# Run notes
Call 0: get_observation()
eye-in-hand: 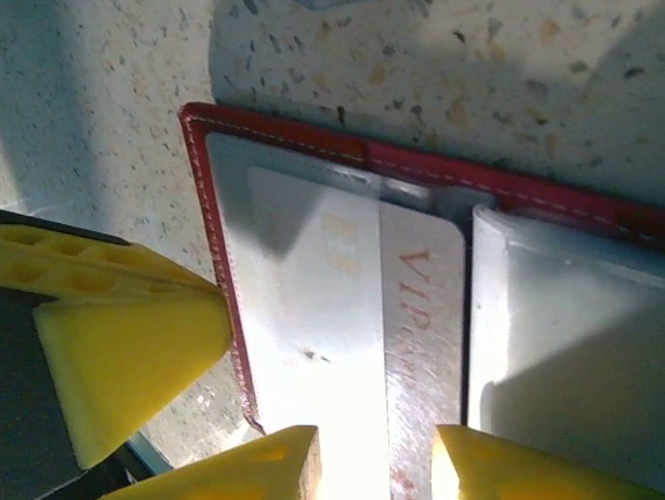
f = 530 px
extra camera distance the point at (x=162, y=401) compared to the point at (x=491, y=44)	0.045 m
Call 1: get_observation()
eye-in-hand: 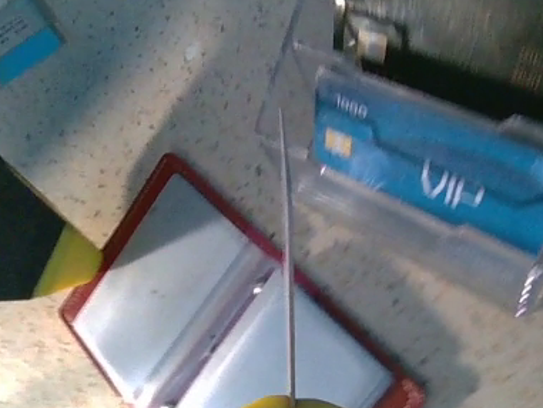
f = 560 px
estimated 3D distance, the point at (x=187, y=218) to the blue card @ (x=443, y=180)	0.125 m
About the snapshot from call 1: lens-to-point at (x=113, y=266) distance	0.272 m
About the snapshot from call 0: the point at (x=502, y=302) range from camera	0.077 m
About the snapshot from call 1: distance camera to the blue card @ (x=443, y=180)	0.175 m
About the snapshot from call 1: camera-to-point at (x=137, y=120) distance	0.285 m
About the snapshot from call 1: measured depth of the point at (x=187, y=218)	0.257 m
